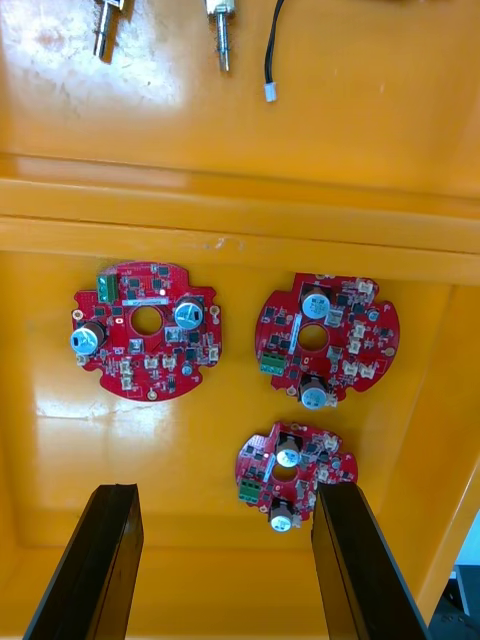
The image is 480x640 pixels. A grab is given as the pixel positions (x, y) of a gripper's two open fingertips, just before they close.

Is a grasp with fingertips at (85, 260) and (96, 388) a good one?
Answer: Yes

